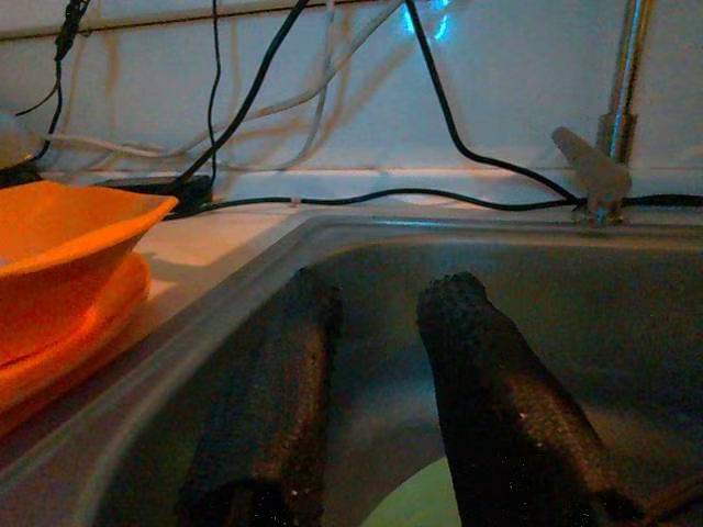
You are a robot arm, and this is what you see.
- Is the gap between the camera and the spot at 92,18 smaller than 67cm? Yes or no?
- yes
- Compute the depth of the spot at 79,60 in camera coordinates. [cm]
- Around 51.6cm.
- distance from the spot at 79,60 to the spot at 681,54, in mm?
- It's about 626mm.
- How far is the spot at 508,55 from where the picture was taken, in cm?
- It's about 40.0cm away.
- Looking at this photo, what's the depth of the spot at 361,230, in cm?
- Roughly 39.0cm.
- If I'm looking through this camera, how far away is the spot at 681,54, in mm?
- Around 368mm.
